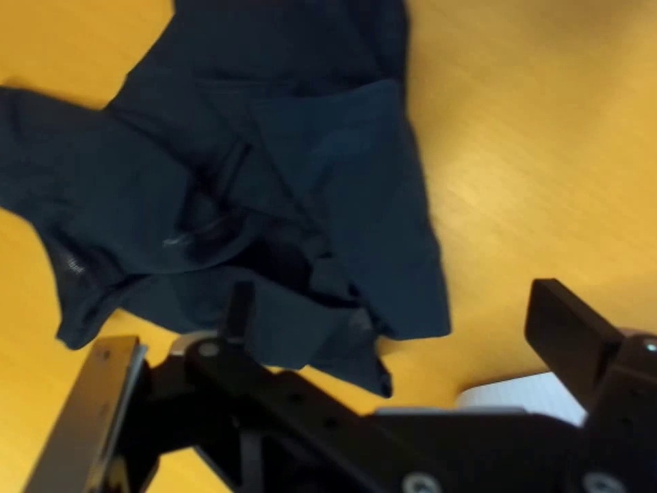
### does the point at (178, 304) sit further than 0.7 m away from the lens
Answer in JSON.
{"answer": false}

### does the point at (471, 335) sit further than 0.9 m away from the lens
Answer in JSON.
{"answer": false}

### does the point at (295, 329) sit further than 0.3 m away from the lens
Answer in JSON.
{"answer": true}

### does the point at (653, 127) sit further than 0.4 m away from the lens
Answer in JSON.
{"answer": false}

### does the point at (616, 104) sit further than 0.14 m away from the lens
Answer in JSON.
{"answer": true}

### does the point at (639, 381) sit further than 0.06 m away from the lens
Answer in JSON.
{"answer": true}

